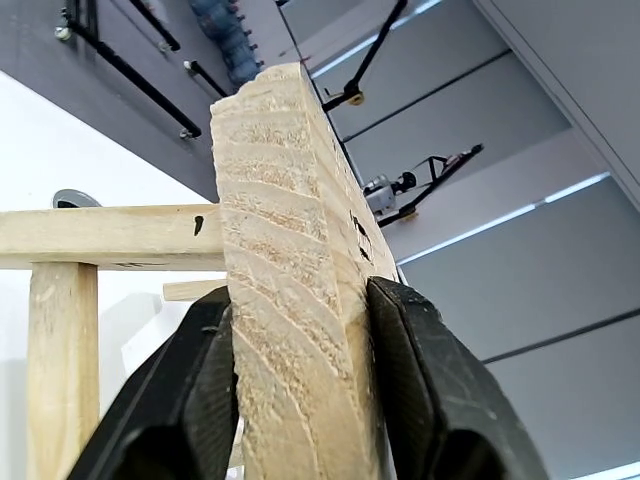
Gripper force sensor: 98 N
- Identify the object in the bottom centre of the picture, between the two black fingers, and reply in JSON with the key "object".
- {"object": "piece of wood"}
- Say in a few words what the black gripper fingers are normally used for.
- Grasping and holding objects
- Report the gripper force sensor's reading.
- The gripper force sensor reads 98 N.
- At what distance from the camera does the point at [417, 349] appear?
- 0.06 m
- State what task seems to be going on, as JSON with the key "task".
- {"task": "handling wooden pieces, possibly to assemble a wooden frame"}
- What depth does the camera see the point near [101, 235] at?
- 0.11 m
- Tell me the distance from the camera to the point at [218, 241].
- 0.10 m
